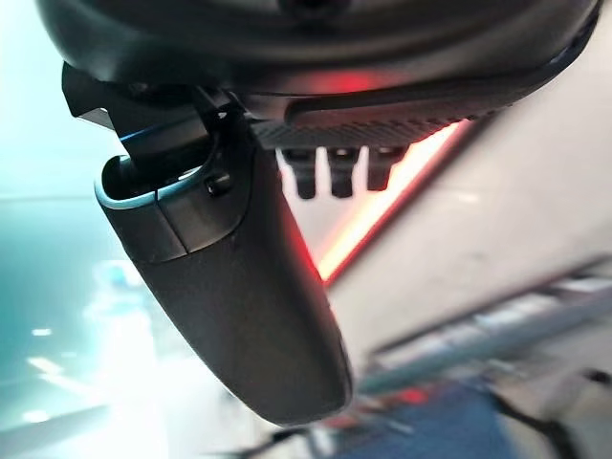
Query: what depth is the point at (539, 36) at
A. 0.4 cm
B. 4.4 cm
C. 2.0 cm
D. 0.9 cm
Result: B. 4.4 cm
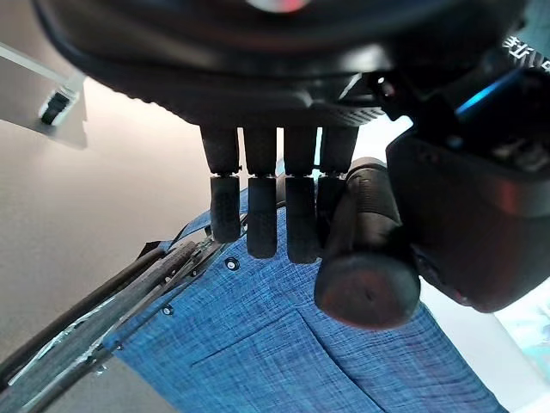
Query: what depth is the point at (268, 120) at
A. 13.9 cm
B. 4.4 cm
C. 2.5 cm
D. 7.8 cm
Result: D. 7.8 cm
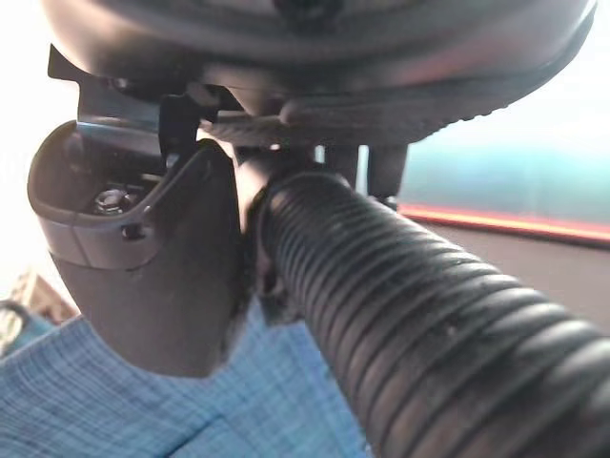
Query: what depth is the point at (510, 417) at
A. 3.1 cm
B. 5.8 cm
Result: A. 3.1 cm
